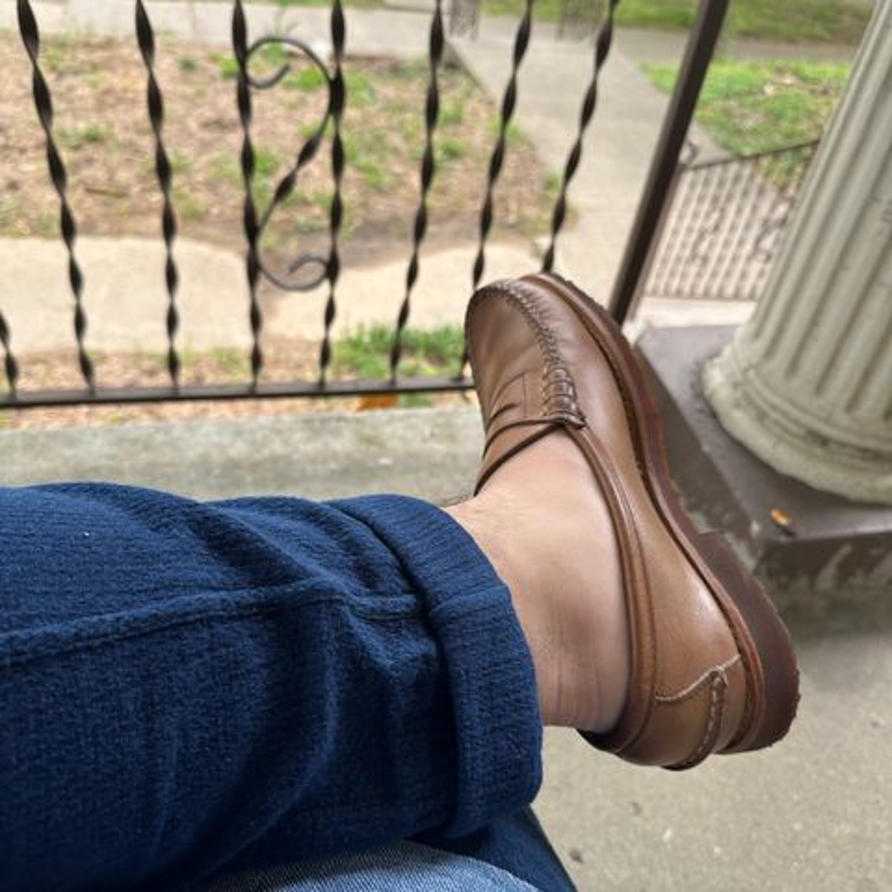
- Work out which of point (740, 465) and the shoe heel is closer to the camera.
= shoe heel
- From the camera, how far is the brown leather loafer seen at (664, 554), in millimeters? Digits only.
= 743
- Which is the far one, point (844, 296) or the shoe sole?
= point (844, 296)
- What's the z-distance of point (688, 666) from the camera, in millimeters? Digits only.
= 708
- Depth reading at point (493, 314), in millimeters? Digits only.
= 934
